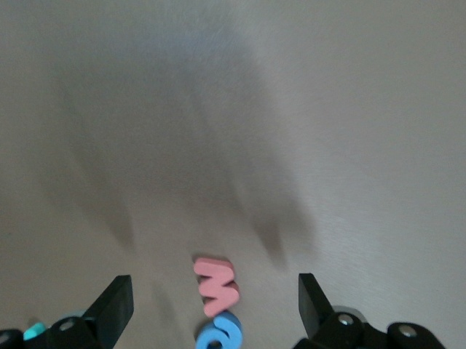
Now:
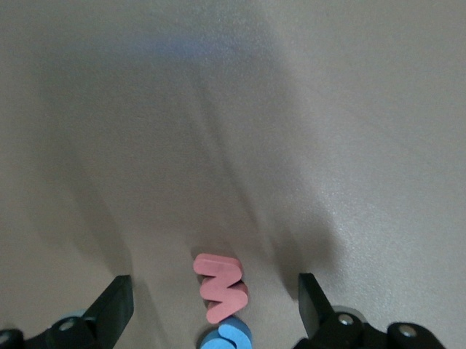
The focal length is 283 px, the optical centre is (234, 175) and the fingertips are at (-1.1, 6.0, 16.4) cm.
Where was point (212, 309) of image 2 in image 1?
[209, 304]
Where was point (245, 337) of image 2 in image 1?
[236, 328]
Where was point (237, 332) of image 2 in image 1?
[229, 324]
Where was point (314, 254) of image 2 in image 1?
[297, 251]
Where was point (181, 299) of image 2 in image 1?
[181, 293]
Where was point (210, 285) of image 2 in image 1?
[207, 284]
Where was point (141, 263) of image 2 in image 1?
[145, 256]
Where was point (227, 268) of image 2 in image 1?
[221, 270]
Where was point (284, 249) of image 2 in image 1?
[270, 249]
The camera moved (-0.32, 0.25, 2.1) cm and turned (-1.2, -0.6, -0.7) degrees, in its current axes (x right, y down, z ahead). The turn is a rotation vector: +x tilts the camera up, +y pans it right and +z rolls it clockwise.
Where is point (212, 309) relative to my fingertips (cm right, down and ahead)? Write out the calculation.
In image 1: (209, 304)
Lens distortion: small
Without the rotation = (209, 304) rotated by (1.2, 0.6, 0.7) degrees = (211, 297)
Parallax in y = 297 - 309 = -12 px
Pixels from centre = 297 - 175 = 122 px
Depth = (focal length × move down - pixels from centre × move ahead) / parallax = (283 × 0.25 - 122 × 2.1) / (-12) = (70.75 - 256.2) / (-12) = -185.45 / (-12) = 15.5 cm
Right of the camera = (x - centre x) × depth / focal length = (212 - 234) × 15.5 / 283 = -1.2 cm
Down from the camera = (y - centre y) × depth / focal length = (309 - 175) × 15.5 / 283 = 7.3 cm
From the fingertips = (right, down, depth) - fingertips = (-1.2, 7.3, 15.5) - (-1.1, 6.0, 16.4) = (-0.1, 1.3, -0.9) cm
Between the fingers? maybe
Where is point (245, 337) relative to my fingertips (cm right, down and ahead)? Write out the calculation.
In image 1: (236, 328)
Lens distortion: small
Without the rotation = (236, 328) rotated by (1.2, 0.6, 0.7) degrees = (237, 320)
Parallax in y = 320 - 337 = -17 px
Pixels from centre = 320 - 175 = 145 px
Depth = (focal length × move down - pixels from centre × move ahead) / parallax = (283 × 0.25 - 145 × 2.1) / (-17) = (70.75 - 304.5) / (-17) = -233.75 / (-17) = 13.8 cm
Right of the camera = (x - centre x) × depth / focal length = (245 - 234) × 13.8 / 283 = 0.5 cm
Down from the camera = (y - centre y) × depth / focal length = (337 - 175) × 13.8 / 283 = 7.9 cm
From the fingertips = (right, down, depth) - fingertips = (0.5, 7.9, 13.8) - (-1.1, 6.0, 16.4) = (1.6, 1.9, -2.6) cm
Between the fingers? maybe
